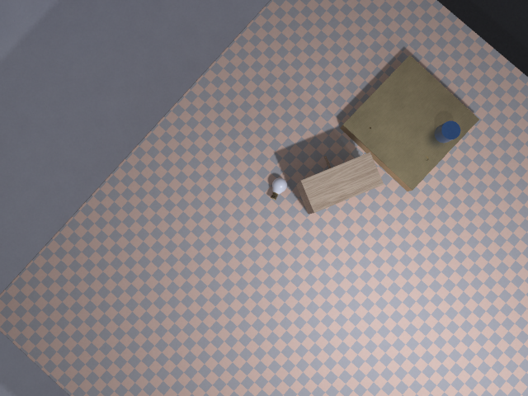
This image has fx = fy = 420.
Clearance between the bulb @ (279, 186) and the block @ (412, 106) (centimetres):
16
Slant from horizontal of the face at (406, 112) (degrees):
0
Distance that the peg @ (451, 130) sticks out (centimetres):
4
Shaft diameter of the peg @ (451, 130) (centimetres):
4
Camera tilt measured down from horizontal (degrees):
86
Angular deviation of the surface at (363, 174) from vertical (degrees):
90
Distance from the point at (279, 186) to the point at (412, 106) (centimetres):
32
